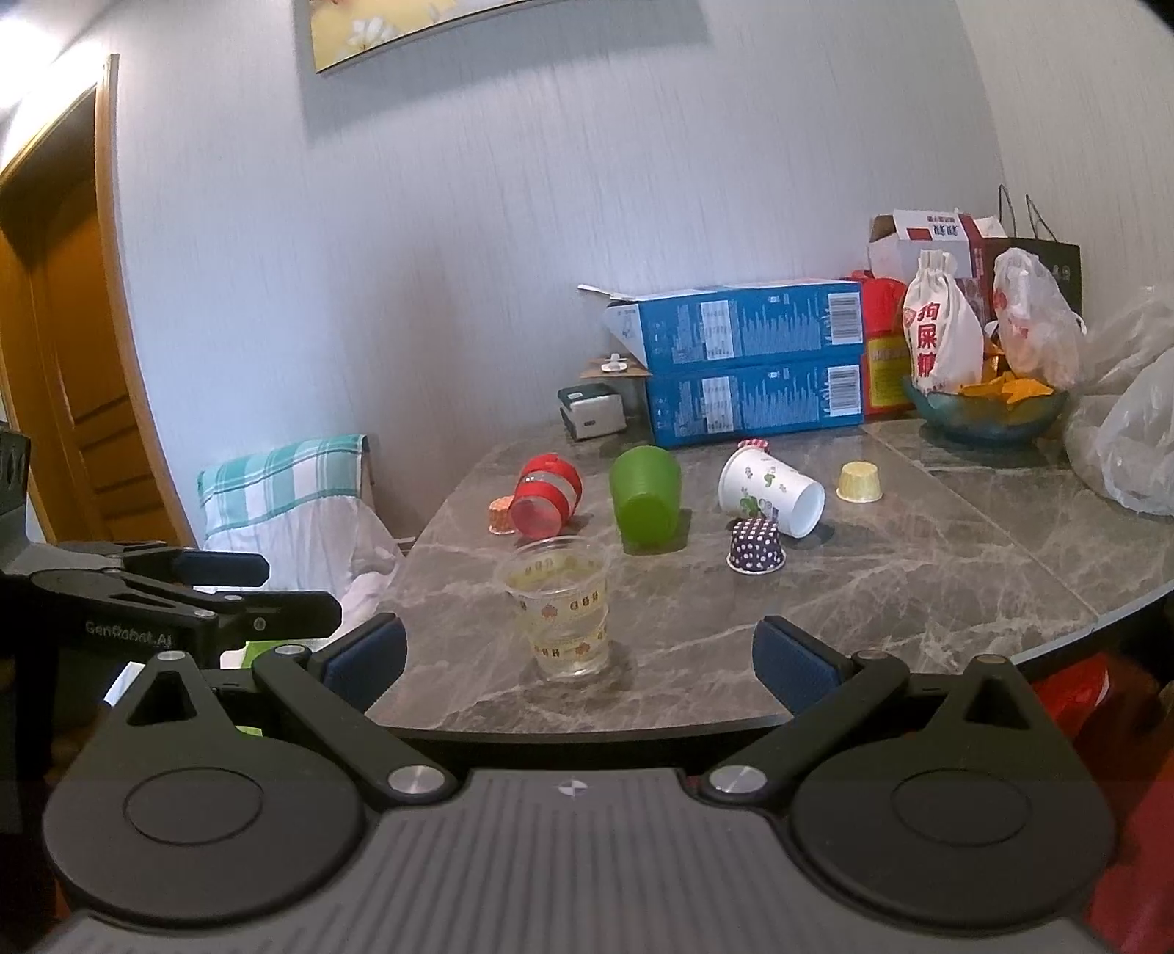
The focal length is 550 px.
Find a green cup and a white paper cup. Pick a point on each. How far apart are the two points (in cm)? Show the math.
Green cup: pixel (646, 475), depth ≈ 49.4 cm
White paper cup: pixel (756, 485), depth ≈ 45.3 cm
Offset in the image plane ≈ 9.2 cm
Depth offset = 49.4 − 45.3 = 4.1 cm
Total distance = √(offset in the image plane² + depth offset²) = √(9.2² + 4.1²) = 10.1 cm
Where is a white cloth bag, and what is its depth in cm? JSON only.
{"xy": [943, 332], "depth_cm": 52.5}
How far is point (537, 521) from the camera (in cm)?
52.7
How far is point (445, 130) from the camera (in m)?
0.808
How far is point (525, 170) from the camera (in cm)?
83.3
